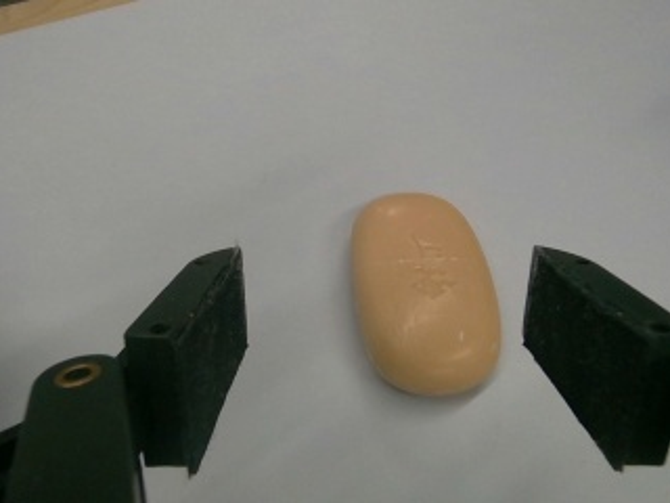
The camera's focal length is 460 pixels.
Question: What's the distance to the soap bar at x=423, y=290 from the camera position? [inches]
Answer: Roughly 7.0 inches.

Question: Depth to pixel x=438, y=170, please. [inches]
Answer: 9.7 inches.

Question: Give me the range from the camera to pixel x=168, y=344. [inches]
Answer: It's 2.6 inches away.

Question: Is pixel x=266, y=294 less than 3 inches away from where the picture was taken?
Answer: No.

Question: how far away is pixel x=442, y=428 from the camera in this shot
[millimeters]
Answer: Depth: 172 millimeters.

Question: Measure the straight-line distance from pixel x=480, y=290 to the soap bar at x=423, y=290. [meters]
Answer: About 0.023 meters.

